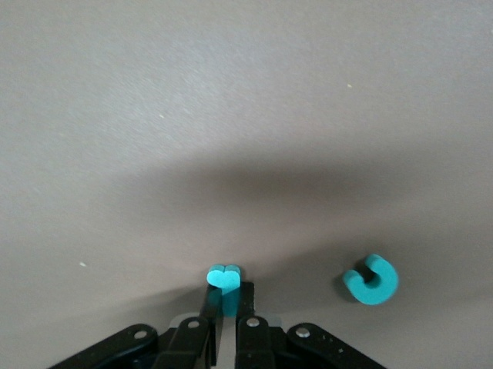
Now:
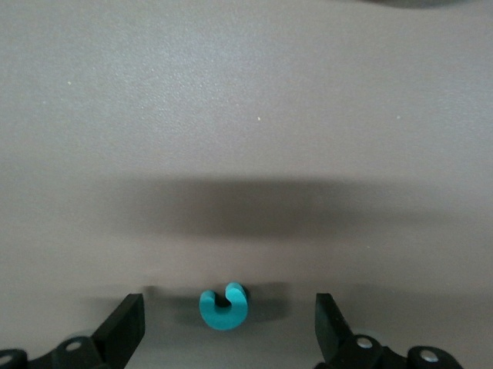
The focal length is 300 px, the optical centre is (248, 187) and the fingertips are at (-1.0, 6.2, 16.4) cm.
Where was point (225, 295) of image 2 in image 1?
[370, 268]
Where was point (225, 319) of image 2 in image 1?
[377, 292]
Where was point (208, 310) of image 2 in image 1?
[357, 287]
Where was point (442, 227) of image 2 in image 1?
out of view
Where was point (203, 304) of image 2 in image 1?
[352, 284]
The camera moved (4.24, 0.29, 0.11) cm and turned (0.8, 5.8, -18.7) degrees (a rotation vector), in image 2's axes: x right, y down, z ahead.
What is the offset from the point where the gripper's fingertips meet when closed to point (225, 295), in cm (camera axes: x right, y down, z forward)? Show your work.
Match in image 1: (370, 268)
Lens distortion: small
Without the rotation = (370, 268) rotated by (-0.8, -5.8, 18.7) degrees = (305, 299)
Disparity in x = 305 - 225 = 80 px
Pixels from centre = 305 - 248 = 57 px
Depth = (focal length * move right - pixels from centre * move ahead) / disparity = (300 * 4.24 - 57 * 0.11) / 80 = (1272 - 6.27) / 80 = 1265.73 / 80 = 15.8 cm
Right of the camera = (x - centre x) * depth / focal length = (225 - 248) * 15.8 / 300 = -1.2 cm
Down from the camera = (y - centre y) * depth / focal length = (295 - 187) * 15.8 / 300 = 5.7 cm
From the fingertips = (right, down, depth) - fingertips = (-1.2, 5.7, 15.8) - (-1.0, 6.2, 16.4) = (-0.2, -0.5, -0.6) cm
Is that point where the fingertips would close? yes
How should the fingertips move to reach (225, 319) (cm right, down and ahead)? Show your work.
Match in image 1: (377, 292)
Lens distortion: small
Without the rotation = (377, 292) rotated by (-0.8, -5.8, 18.7) degrees = (304, 323)
Disparity in x = 304 - 225 = 79 px
Pixels from centre = 304 - 248 = 56 px
Depth = (focal length * move right - pixels from centre * move ahead) / disparity = (300 * 4.24 - 56 * 0.11) / 79 = (1272 - 6.16) / 79 = 1265.84 / 79 = 16.0 cm
Right of the camera = (x - centre x) * depth / focal length = (225 - 248) * 16.0 / 300 = -1.2 cm
Down from the camera = (y - centre y) * depth / focal length = (319 - 187) * 16.0 / 300 = 7.0 cm
From the fingertips = (right, down, depth) - fingertips = (-1.2, 7.0, 16.0) - (-1.0, 6.2, 16.4) = (-0.2, 0.8, -0.4) cm
Is that point where the fingertips would close? yes
